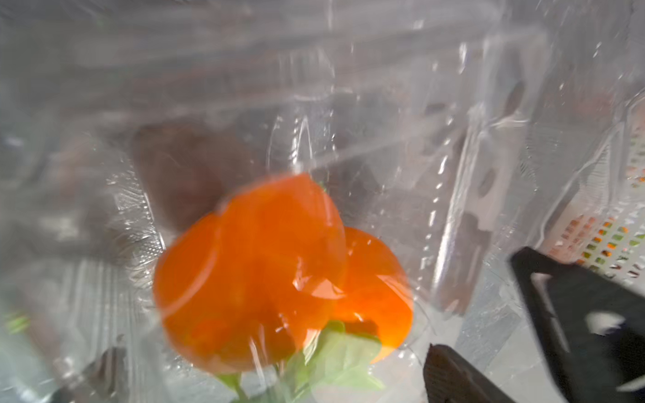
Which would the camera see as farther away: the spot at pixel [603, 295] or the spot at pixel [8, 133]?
The spot at pixel [603, 295].
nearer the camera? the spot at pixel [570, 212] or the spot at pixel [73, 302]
Should be the spot at pixel [73, 302].
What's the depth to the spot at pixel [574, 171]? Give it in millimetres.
Approximately 433 millimetres.
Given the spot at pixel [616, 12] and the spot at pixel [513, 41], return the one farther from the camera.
The spot at pixel [616, 12] is farther.
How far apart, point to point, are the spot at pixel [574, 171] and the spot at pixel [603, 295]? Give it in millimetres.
Straight line: 383 millimetres.
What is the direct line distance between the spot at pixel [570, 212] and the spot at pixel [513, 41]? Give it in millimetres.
Best guess: 342 millimetres.
